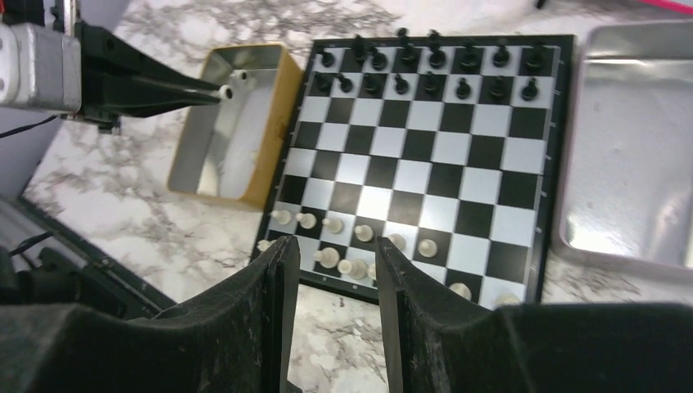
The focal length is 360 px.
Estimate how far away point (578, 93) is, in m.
0.29
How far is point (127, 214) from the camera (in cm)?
48.6
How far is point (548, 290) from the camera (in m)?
0.29
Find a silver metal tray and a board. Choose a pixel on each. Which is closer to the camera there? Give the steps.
Silver metal tray: pixel (622, 229), depth ≈ 28.5 cm
Board: pixel (422, 164), depth ≈ 34.3 cm
Comparison: 28.5 < 34.3
Closer to the camera: silver metal tray
